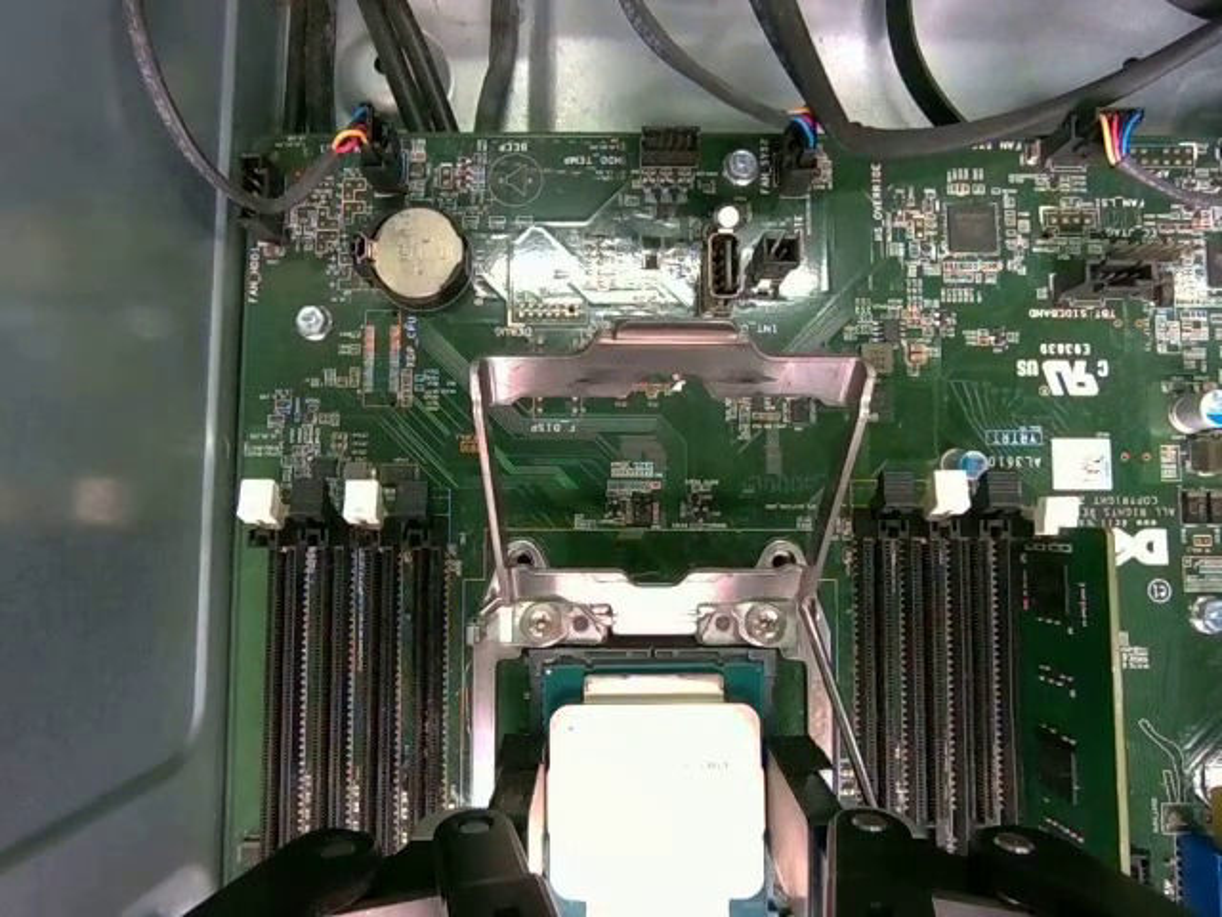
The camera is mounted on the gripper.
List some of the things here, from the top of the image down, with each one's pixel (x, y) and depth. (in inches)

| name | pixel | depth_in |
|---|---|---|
| black cable | [646, 25] | 4.8 |
| black cable | [799, 33] | 5.0 |
| black cable | [419, 56] | 7.1 |
| black cable | [915, 73] | 6.9 |
| black cable | [151, 77] | 5.2 |
| black cable | [403, 88] | 7.1 |
| black cable | [493, 100] | 7.3 |
| silver screw | [741, 169] | 6.6 |
| silver screw | [314, 323] | 6.5 |
| green motherboard | [1026, 556] | 6.1 |
| black RAM slot | [430, 587] | 6.3 |
| metal CPU socket bracket | [774, 604] | 6.1 |
| silver screw | [1205, 612] | 6.3 |
| black RAM slot | [865, 619] | 6.3 |
| silver screw | [543, 621] | 6.1 |
| silver screw | [764, 623] | 6.1 |
| black RAM slot | [938, 639] | 6.2 |
| black RAM slot | [342, 640] | 6.2 |
| silver screw | [871, 822] | 4.1 |
| silver screw | [1014, 843] | 3.9 |

